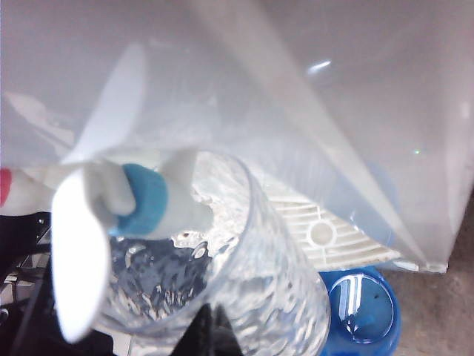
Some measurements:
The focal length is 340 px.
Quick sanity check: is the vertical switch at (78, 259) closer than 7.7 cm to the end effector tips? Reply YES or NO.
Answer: YES
